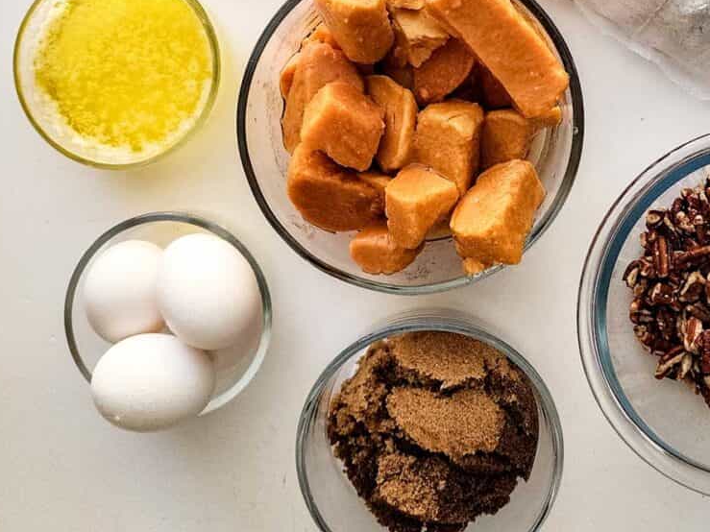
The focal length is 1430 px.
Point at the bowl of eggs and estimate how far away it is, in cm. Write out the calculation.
Position in the image: (166, 320)
Edge pixels: (133, 428), (196, 216)
Size in pixels = √((196 − 133)² + (428 − 216)²) = 221 px
Physical size ≈ 9.9 cm
Distance = focal length × physical size ÷ size in pixels = 1430 × 9.9 ÷ 221 = 64.1 cm
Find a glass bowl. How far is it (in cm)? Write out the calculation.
Position in the image: (273, 153)
Edge pixels: (237, 120), (579, 144)
Size in pixels = √((579 − 237)² + (144 − 120)²) = 343 px
Physical size ≈ 14.9 cm
Distance = focal length × physical size ÷ size in pixels = 1430 × 14.9 ÷ 343 = 62.1 cm
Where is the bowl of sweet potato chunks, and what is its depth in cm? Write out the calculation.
Position in the image: (411, 120)
Edge pixels: (240, 138), (579, 103)
Size in pixels = √((579 − 240)² + (138 − 103)²) = 341 px
Physical size ≈ 14.0 cm
Distance = focal length × physical size ÷ size in pixels = 1430 × 14.0 ÷ 341 = 58.7 cm
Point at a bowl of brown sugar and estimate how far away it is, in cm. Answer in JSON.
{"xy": [429, 452], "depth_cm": 62.8}
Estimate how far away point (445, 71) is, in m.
0.593
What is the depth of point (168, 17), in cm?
65.4
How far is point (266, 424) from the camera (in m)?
0.683
